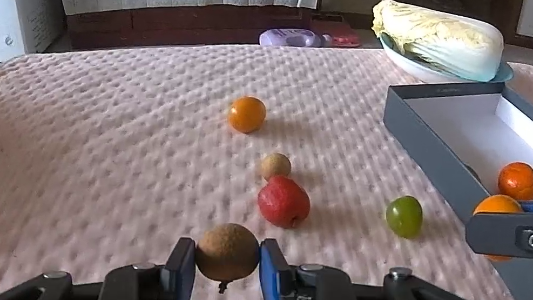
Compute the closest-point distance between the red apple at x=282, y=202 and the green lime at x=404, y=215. 6 centimetres
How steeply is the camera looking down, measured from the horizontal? 35°
